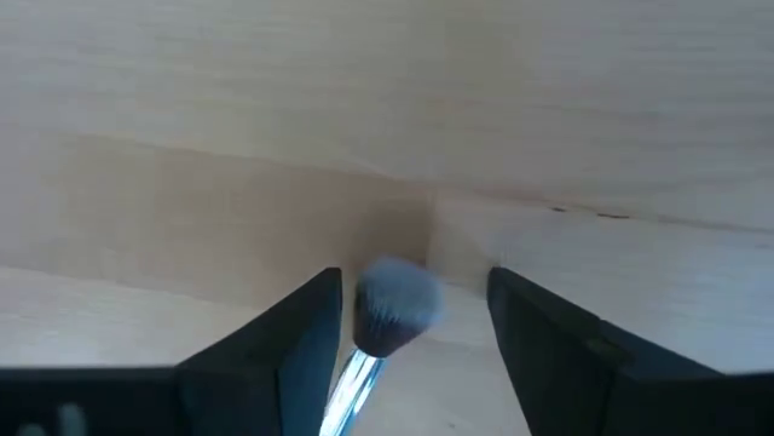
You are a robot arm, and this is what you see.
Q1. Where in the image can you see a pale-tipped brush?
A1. 385,317

